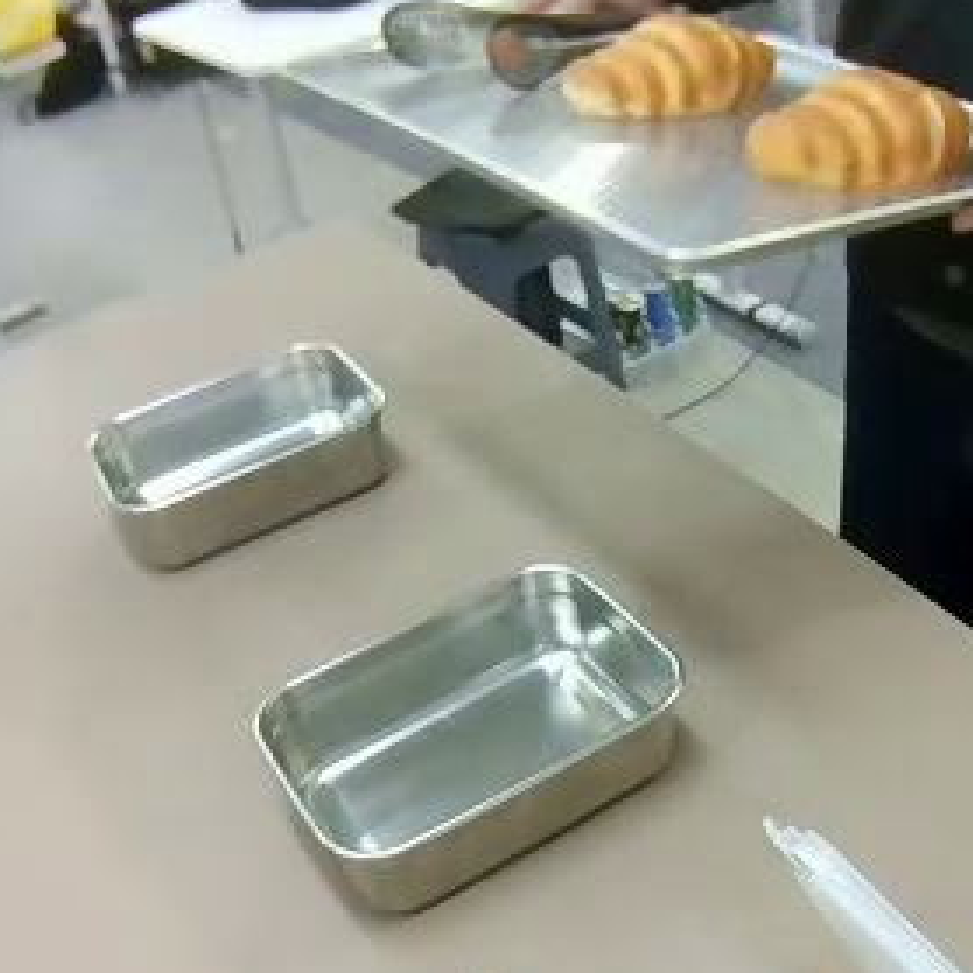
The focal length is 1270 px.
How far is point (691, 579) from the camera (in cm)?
71.5
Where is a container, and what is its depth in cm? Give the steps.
Pixel: (488, 726)
Edges: (306, 823), (650, 634)
Apparent size = sqrt((650 - 306)^2 + (823 - 634)^2) = 393 px
Real size ≈ 19.2 cm
Depth = focal length * real size / apparent size = 1270 * 19.2 / 393 = 62.0 cm
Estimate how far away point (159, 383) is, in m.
0.962
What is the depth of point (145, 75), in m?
4.498
